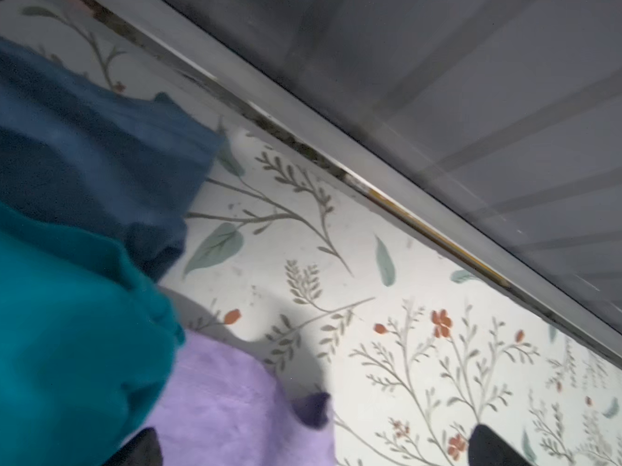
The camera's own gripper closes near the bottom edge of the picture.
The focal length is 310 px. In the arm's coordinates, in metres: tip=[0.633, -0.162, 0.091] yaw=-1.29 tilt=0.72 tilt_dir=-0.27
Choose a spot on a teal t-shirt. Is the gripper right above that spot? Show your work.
Teal t-shirt: pixel (3, 325)
Going straight down, the gripper lands at: (254, 393)
Error right in the picture ~ -0.073 m
Error up in the picture ~ 0.036 m
Picture right, in the arm's axes = (cos(yaw), sin(yaw)) = (cos(-1.29), sin(-1.29)) = (0.277, -0.961)
Picture up, in the arm's axes = (-sin(yaw), cos(yaw)) = (0.961, 0.277)
Move = error right * picture right + error up * picture up = -0.073 * (0.277, -0.961) + 0.036 * (0.961, 0.277) = (0.014, 0.080) m
Goal = tip + move = (0.633, -0.162) + (0.014, 0.080) = (0.647, -0.082) m
Length of the move = sqrt(0.014**2 + 0.080**2) = 0.081 m
Lined up (within 0.02 m)? 0.081 >= 0.02, so no
